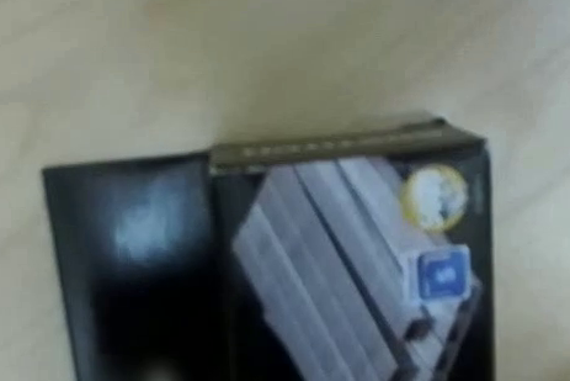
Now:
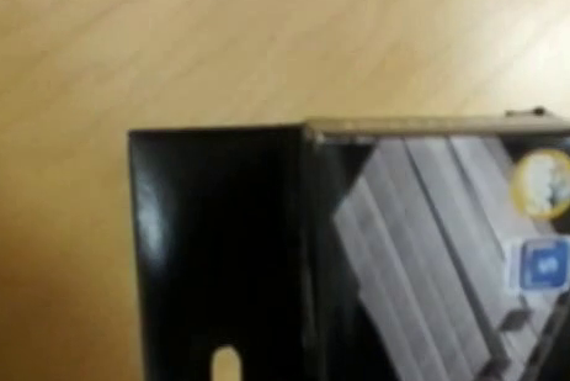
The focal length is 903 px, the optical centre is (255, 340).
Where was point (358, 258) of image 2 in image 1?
moved
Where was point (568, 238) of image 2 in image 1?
moved
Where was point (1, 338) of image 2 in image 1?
out of view
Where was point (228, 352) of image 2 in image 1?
moved
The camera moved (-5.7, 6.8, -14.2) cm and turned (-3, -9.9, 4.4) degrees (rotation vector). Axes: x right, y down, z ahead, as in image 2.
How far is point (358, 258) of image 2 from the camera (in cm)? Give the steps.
Match in image 1: it moved, so can't triangulate
Estimated depth ≈ 13.0 cm
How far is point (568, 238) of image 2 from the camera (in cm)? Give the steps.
Match in image 1: it moved, so can't triangulate
Estimated depth ≈ 13.0 cm
